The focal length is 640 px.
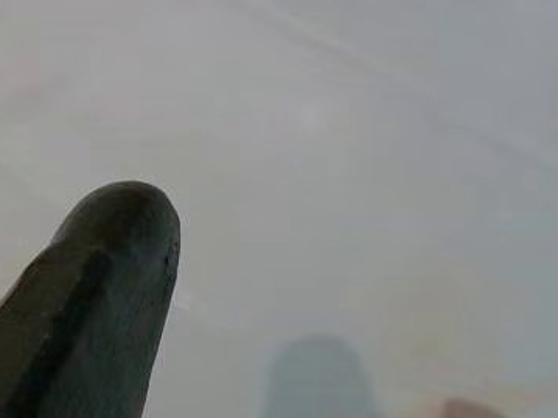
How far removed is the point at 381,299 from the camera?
155 millimetres

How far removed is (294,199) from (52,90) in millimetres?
89

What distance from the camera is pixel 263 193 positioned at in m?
0.178

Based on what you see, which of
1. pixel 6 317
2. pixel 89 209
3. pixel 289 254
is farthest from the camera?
pixel 289 254

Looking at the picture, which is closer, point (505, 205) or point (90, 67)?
point (505, 205)

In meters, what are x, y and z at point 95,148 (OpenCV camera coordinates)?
(-0.053, -0.018, 0.190)

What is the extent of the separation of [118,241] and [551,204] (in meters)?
0.138

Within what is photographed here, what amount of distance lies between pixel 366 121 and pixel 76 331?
0.148 meters

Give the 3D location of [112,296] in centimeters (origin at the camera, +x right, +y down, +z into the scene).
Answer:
(-1.9, 1.0, 7.5)

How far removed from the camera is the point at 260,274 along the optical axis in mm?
160

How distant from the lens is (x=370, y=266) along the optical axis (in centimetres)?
16.2

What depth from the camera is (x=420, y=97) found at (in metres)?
0.212

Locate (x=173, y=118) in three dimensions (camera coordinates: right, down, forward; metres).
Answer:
(-0.032, -0.028, 0.200)

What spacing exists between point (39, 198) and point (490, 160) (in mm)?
131

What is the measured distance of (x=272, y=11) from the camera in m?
0.245

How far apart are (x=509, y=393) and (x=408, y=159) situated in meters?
0.078

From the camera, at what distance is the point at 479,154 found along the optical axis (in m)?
0.193

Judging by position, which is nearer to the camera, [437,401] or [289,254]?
[437,401]

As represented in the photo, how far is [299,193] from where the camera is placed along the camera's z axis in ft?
0.586

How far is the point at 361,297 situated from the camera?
6.13 inches

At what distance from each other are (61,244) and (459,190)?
128 mm

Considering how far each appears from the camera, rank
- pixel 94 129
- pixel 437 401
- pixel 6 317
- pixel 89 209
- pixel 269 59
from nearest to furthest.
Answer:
pixel 6 317 < pixel 89 209 < pixel 437 401 < pixel 94 129 < pixel 269 59
